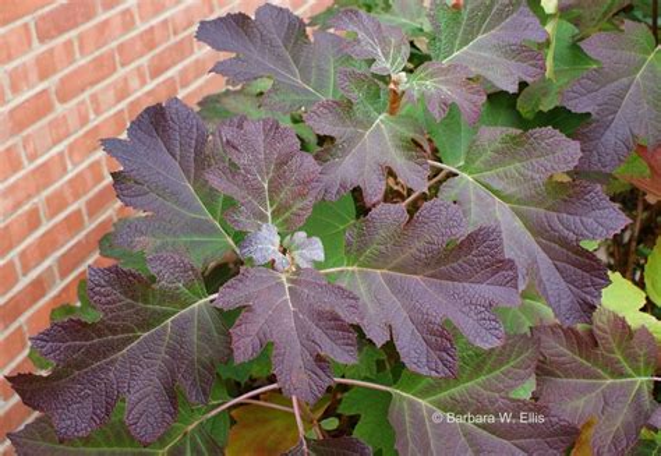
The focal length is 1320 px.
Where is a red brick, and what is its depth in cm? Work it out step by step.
Location: (41, 67)
Edge pixels: (10, 85), (73, 48)
Apparent span = √((73 - 10)² + (85 - 48)²) = 73 px
True span ≈ 16.8 cm
Depth = focal length · true span / apparent span = 1320 · 16.8 / 73 = 303.8 cm
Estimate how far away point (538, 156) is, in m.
2.000
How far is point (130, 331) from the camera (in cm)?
181.1
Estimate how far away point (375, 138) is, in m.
1.979
